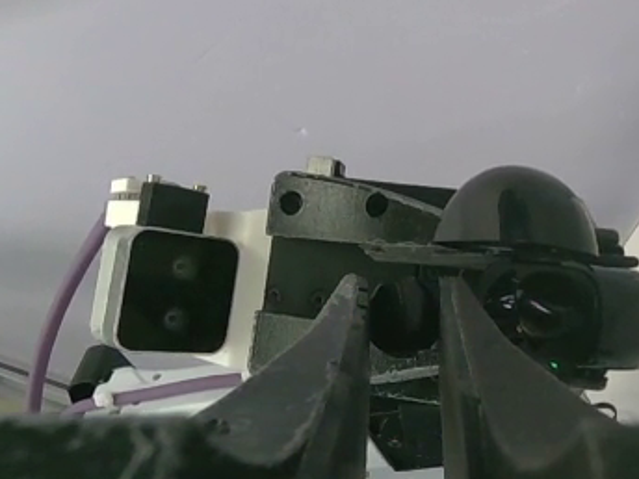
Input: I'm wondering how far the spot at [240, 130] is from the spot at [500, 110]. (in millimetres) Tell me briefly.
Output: Roughly 250 millimetres in a straight line.
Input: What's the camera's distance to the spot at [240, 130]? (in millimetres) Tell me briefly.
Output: Around 682 millimetres.
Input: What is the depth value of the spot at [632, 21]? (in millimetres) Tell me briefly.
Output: Roughly 657 millimetres.
